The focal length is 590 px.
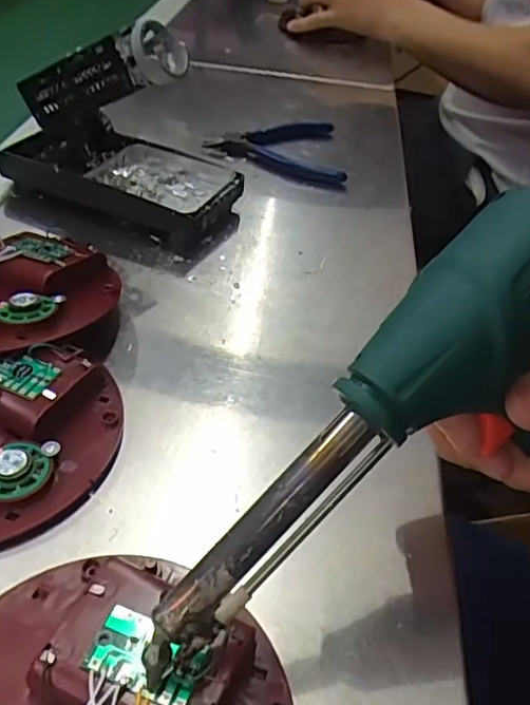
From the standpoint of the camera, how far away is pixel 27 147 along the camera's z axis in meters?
0.461

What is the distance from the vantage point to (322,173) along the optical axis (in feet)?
1.646

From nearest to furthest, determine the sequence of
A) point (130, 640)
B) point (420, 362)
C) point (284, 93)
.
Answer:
point (420, 362) → point (130, 640) → point (284, 93)

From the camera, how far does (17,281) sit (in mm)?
319

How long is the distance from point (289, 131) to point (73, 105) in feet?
0.701

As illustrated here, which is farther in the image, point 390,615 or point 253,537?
point 390,615

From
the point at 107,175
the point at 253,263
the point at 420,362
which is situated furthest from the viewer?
the point at 107,175

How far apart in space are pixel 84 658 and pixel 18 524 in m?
0.072

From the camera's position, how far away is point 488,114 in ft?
2.587

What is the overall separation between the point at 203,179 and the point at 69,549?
1.004ft

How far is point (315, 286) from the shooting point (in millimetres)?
385

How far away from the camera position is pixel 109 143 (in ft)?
1.532

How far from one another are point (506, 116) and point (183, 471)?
69.5 cm

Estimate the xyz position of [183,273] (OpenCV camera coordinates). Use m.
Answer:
(-0.053, -0.052, 0.390)

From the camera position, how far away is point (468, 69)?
2.287 ft

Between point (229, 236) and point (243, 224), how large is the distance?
0.016 meters

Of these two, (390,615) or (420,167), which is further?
(420,167)

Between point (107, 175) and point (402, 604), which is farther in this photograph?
point (107, 175)

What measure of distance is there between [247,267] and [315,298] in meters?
0.052

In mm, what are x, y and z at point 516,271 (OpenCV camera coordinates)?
(71, -23, 167)

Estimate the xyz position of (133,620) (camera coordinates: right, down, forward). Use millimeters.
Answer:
(-43, 88, 196)

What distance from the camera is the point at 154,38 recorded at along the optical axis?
0.385 metres

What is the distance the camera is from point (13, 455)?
0.814 feet
